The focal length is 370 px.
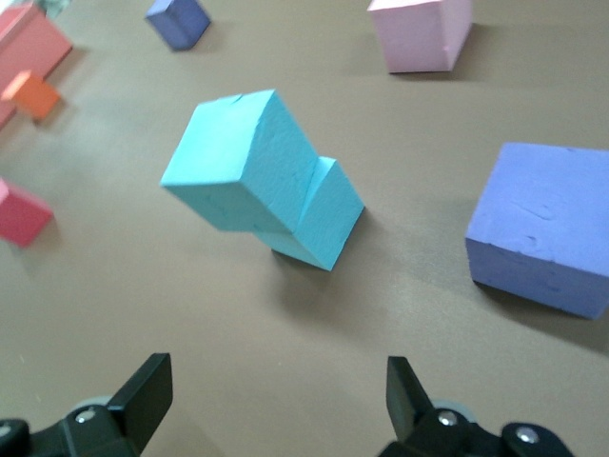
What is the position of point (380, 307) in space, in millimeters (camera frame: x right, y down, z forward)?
(48, 51, 243)

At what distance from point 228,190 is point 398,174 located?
14.9cm

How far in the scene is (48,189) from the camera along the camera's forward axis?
57.0 cm

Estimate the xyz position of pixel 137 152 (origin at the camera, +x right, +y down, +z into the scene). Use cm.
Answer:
(-23.1, -10.5, 49.9)

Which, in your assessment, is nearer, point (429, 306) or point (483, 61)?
point (429, 306)

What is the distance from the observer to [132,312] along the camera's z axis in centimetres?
34.8

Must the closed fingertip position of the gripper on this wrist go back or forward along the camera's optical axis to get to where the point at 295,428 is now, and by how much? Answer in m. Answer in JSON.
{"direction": "forward", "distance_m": 0.066}

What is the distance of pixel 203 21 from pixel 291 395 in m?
0.583

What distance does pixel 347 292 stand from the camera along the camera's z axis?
0.259 m

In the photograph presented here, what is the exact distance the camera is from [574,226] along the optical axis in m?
0.157

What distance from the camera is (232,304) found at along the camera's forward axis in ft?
0.984

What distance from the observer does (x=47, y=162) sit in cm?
62.6

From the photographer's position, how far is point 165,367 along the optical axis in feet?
0.468

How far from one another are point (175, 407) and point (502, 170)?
10.73 inches

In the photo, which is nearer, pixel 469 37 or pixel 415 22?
pixel 415 22

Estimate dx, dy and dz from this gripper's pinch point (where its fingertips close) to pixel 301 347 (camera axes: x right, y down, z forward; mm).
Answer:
(7, 22, 91)

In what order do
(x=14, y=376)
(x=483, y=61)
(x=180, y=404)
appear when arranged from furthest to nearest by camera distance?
(x=14, y=376) → (x=483, y=61) → (x=180, y=404)

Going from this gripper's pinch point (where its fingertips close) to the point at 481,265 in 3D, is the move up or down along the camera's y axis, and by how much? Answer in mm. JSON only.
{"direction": "up", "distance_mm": 41}

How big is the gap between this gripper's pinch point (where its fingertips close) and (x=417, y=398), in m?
0.067

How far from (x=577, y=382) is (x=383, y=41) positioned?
0.288m

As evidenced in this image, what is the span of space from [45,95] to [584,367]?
0.941m

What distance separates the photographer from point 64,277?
16.94 inches

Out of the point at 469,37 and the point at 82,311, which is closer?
the point at 469,37

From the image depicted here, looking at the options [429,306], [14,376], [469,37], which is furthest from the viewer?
[14,376]

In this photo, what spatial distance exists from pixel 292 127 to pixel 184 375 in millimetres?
207

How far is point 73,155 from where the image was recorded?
0.588 m

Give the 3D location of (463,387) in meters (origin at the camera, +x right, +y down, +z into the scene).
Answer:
(0.086, 0.086, 0.200)
